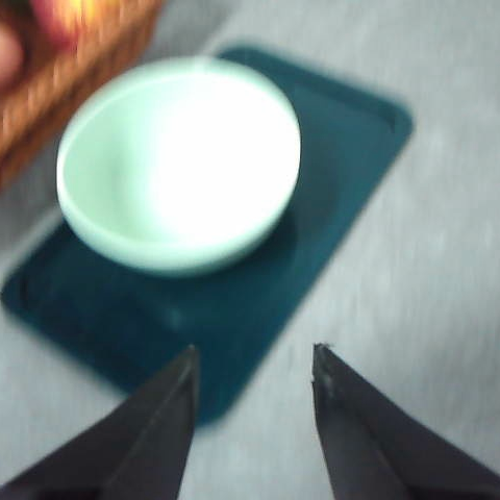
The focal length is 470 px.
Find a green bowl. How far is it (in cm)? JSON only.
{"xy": [178, 160], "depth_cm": 31.3}
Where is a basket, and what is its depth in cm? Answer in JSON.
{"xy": [23, 119], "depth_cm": 28.8}
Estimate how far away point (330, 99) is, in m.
0.343
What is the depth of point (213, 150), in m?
0.310
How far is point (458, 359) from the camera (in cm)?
25.9
